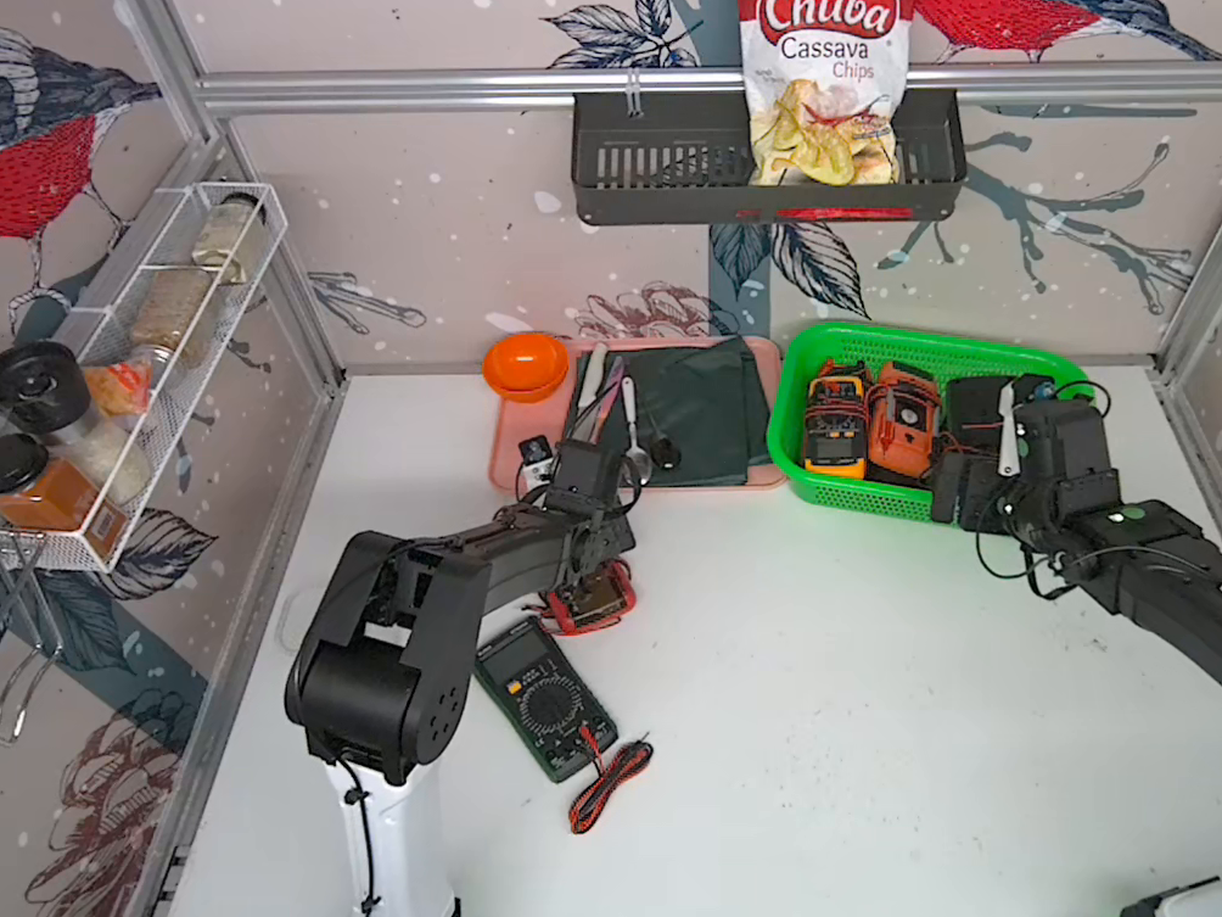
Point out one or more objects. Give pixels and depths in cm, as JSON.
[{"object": "green-edged black multimeter", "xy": [554, 714], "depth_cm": 88.4}, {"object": "orange bowl", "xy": [520, 368], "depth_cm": 117.2}]
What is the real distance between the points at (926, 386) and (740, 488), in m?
0.27
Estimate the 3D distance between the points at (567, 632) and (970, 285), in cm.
70.5
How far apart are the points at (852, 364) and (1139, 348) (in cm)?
44.3
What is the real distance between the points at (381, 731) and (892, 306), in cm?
90.3
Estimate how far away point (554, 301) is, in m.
1.21
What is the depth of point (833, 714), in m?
0.91
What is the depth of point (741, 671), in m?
0.94
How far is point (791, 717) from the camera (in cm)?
91.2
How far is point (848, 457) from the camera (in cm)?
101.9
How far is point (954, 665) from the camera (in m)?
0.95
